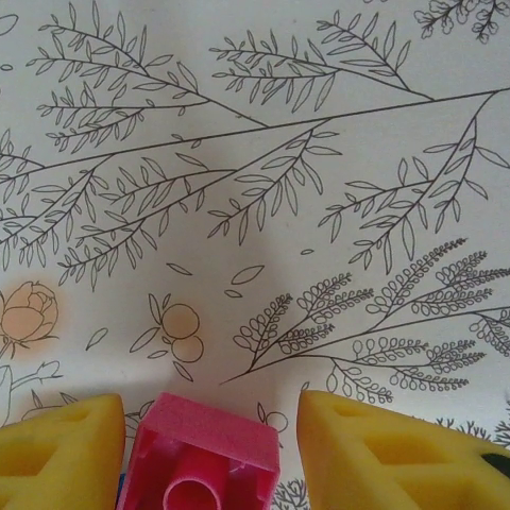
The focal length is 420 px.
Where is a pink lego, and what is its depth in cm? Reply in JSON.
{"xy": [201, 457], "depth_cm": 9.1}
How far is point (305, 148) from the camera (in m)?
0.106
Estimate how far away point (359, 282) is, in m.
0.105
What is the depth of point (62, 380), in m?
0.118
